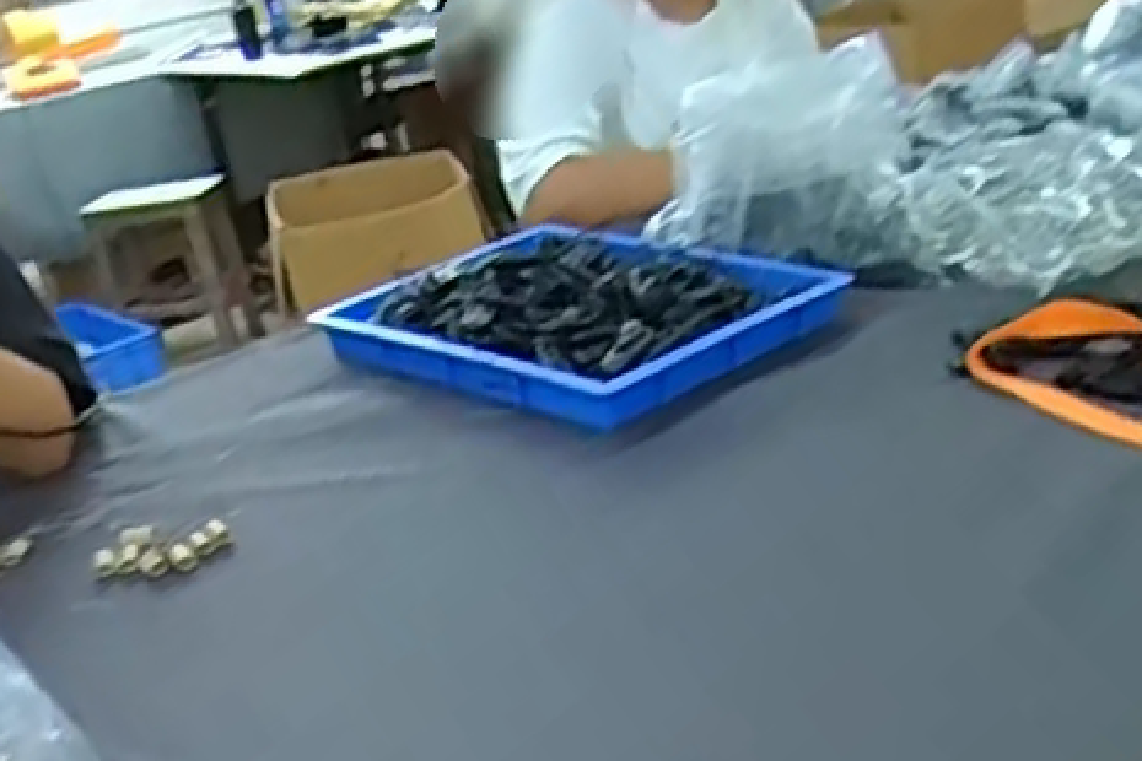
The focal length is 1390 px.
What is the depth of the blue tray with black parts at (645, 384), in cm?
111.2
